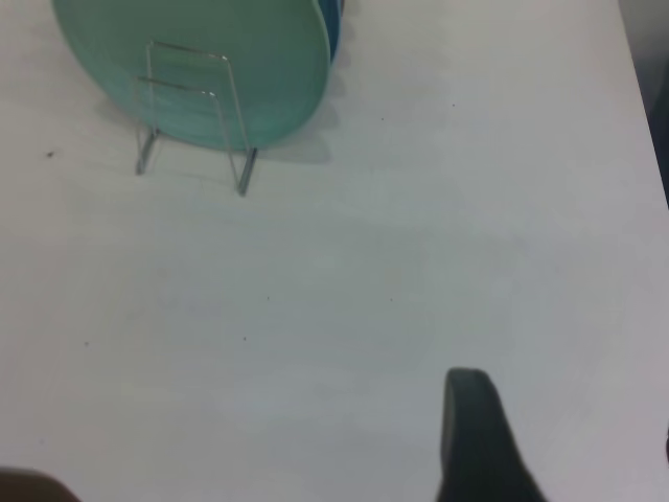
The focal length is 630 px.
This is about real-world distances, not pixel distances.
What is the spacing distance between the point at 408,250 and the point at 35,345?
277 mm

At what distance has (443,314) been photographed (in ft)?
1.550

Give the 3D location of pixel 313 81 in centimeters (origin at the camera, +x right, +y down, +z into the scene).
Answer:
(-1.2, -12.8, 46.6)

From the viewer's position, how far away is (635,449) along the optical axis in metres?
0.432

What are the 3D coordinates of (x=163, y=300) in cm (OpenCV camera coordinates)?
(-12.0, 3.2, 46.1)

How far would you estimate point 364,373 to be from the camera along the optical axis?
0.444m

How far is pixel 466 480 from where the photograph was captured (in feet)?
0.287

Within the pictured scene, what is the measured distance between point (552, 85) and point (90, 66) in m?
0.410

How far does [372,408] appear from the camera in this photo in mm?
432

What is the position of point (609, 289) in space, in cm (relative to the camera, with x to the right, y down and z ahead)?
(21.7, 2.5, 49.5)

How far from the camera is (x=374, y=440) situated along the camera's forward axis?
0.421 metres

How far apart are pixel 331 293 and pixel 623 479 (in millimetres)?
231

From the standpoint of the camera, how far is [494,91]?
1.953 feet

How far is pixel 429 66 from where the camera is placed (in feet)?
1.987

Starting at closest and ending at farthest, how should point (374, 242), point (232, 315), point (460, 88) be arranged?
point (232, 315) < point (374, 242) < point (460, 88)

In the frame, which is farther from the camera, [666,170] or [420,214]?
[666,170]

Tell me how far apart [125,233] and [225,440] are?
0.178m

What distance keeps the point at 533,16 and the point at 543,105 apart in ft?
0.403

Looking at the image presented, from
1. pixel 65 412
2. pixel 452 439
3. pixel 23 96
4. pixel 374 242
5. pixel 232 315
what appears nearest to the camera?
pixel 452 439

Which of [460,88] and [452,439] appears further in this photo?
[460,88]

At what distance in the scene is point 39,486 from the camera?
39.1 cm

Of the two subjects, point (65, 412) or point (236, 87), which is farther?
point (236, 87)

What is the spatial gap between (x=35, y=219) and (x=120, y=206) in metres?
0.063
